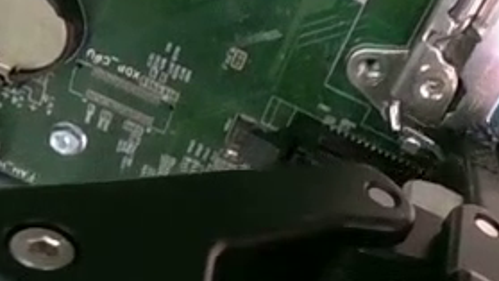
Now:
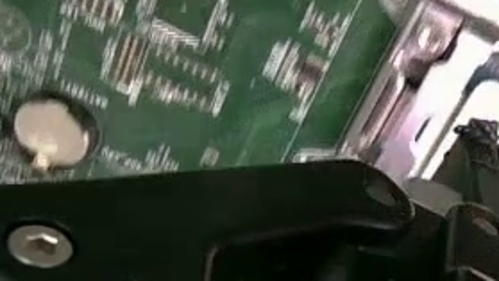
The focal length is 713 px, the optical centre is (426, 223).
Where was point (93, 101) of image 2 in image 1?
out of view
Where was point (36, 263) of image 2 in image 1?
on the gripper
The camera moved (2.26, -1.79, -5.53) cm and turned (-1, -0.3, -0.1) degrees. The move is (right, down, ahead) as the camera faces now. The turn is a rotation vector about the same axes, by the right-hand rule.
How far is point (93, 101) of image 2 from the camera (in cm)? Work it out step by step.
Same point in image 1: out of view, so can't triangulate
Depth by eye ~ 19.3 cm
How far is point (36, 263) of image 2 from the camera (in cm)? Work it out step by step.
Same point in image 1: it moves with the camera, so can't triangulate
Depth by eye ~ 7.0 cm
